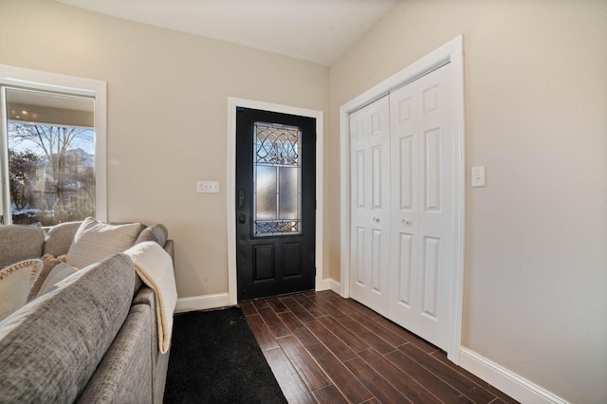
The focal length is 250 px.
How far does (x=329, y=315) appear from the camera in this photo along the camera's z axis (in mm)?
2309

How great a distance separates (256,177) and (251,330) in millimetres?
1472

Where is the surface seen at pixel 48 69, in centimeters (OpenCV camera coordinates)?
(-207, -108, 200)

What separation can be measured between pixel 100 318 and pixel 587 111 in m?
1.94

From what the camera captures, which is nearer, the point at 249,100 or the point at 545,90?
the point at 545,90

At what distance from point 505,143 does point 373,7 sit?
160cm

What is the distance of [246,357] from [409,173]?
1842 millimetres

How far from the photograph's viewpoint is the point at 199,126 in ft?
7.98

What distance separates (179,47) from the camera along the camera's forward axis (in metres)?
2.38

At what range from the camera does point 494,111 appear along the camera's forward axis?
143cm

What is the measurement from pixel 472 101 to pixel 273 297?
249 centimetres

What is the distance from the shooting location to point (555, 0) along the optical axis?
119 cm

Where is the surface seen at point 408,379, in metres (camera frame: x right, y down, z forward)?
(0.63, 1.07, 1.47)

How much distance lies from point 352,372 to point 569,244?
134 centimetres

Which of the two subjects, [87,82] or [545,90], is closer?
[545,90]

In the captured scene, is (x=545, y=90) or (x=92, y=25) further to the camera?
(x=92, y=25)

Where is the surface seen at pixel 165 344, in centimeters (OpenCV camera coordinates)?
(-54, 56, 97)

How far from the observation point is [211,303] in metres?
2.47

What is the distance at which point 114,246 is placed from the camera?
5.21ft

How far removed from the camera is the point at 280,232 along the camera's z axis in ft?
9.12

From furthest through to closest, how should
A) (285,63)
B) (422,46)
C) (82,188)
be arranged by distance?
(285,63) → (82,188) → (422,46)

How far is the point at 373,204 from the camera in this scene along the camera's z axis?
2.40 meters

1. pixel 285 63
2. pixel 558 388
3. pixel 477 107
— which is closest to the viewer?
pixel 558 388
